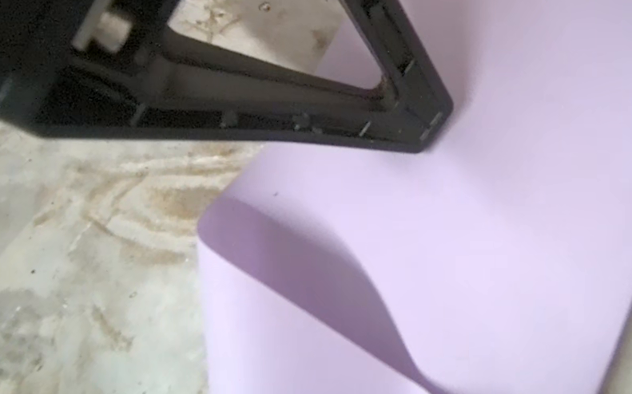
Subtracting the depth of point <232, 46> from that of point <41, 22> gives -9 cm.
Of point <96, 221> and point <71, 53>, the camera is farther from point <96, 221>.
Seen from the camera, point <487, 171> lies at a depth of 12 cm.
